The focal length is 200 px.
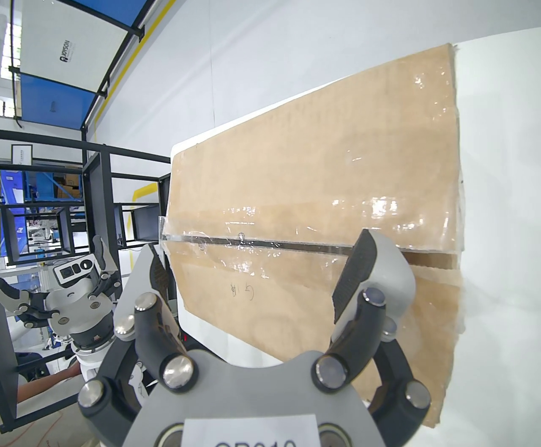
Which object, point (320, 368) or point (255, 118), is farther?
point (255, 118)

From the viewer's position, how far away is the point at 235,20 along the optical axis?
46.74 inches

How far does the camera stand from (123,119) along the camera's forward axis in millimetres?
2343

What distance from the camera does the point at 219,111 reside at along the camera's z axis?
4.416 ft

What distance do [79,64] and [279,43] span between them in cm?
266.1

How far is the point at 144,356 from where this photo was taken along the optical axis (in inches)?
2.51

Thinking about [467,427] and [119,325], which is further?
[467,427]

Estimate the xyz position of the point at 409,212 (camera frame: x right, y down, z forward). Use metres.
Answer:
(0.084, -0.009, 0.112)

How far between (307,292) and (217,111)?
1.50 meters

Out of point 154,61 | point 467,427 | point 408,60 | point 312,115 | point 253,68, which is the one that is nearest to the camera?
point 408,60

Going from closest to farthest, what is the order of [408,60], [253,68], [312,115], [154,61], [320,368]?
[320,368], [408,60], [312,115], [253,68], [154,61]

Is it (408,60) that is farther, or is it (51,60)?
(51,60)

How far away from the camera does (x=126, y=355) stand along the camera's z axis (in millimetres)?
74

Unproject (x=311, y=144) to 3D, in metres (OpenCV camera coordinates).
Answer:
(0.039, -0.066, 0.157)

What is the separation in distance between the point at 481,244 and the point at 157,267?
0.32 meters

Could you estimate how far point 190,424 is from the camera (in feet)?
0.18

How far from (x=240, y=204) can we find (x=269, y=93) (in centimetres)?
114.3

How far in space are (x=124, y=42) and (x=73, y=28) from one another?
47.7cm

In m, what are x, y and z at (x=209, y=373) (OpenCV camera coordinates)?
(-0.015, 0.042, 0.060)

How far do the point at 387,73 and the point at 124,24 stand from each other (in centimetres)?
293.8

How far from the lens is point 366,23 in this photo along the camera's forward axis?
2.466 ft

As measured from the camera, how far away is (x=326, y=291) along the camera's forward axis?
15.4cm

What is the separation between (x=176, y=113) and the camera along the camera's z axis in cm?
165.6
